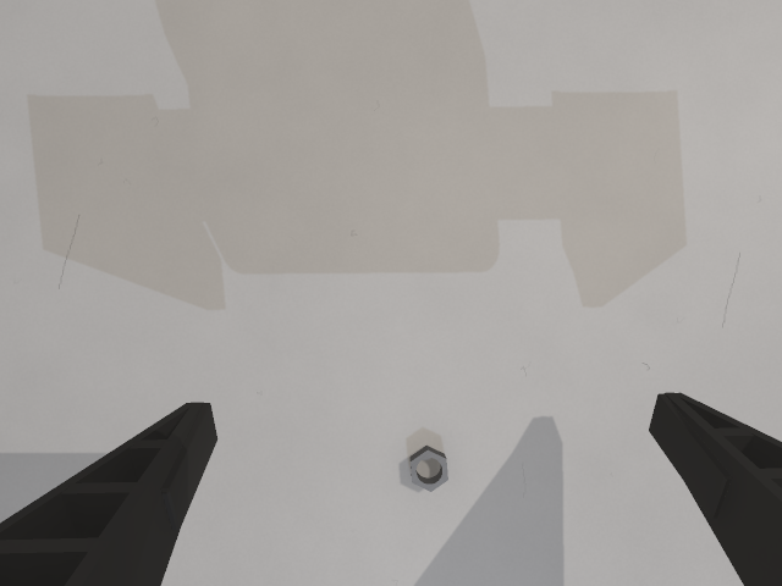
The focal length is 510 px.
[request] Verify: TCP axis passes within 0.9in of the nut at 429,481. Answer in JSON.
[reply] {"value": false}
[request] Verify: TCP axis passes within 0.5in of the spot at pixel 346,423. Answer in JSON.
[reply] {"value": false}
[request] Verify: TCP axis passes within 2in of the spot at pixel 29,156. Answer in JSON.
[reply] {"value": false}
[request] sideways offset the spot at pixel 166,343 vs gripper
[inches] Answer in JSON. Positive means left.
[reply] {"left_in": 2.8}
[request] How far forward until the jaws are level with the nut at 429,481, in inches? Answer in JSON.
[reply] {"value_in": 0.5}
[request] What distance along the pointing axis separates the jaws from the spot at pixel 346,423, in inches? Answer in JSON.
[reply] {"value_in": 0.9}
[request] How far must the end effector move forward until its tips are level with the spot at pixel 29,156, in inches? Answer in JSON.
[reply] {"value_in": 2.3}
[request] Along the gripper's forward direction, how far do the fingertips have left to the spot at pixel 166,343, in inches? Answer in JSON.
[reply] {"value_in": 1.4}
